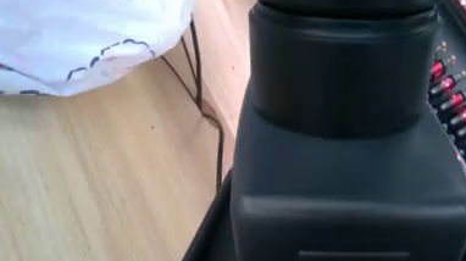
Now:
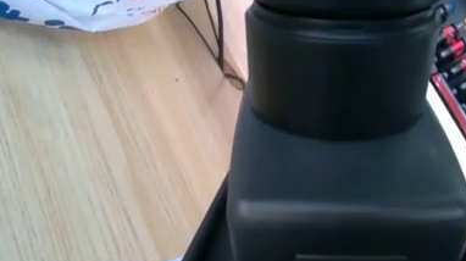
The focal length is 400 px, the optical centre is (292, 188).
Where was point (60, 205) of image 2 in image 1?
out of view
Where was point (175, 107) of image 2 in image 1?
[151, 156]
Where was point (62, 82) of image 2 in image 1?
[37, 146]
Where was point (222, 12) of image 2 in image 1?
[200, 53]
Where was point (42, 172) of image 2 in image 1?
[15, 242]
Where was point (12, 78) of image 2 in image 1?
out of view
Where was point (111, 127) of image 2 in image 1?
[86, 186]
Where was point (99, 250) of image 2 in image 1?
out of view
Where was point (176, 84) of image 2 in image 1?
[152, 132]
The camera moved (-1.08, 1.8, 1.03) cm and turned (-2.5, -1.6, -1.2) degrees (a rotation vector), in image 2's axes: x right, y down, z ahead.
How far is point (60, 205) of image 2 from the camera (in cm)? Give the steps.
Same point in image 1: out of view, so can't triangulate
Depth by eye ≈ 14.6 cm
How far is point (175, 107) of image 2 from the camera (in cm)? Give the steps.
Same point in image 1: (151, 156)
Lens distortion: small
Corrected for the turn = (151, 156) rotated by (2.5, 1.6, 1.2) degrees = (164, 136)
Parallax in y = 136 - 107 = 29 px
Pixels from centre = 136 - 188 = -52 px
Depth = (focal length * move down - pixels from centre * move ahead) / parallax = (400 * 1.8 - (-52) * 1.03) / 29 = (720 - (-53.56)) / 29 = 773.56 / 29 = 26.7 cm
